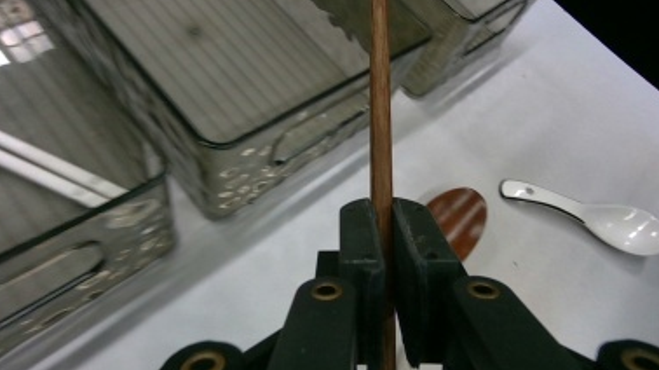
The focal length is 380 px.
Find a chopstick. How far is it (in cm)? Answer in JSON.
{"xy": [7, 152], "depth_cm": 19.0}
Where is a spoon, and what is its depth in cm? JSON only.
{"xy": [626, 226], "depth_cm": 29.0}
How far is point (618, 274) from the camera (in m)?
0.287
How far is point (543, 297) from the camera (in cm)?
25.7
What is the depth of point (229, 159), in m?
0.158
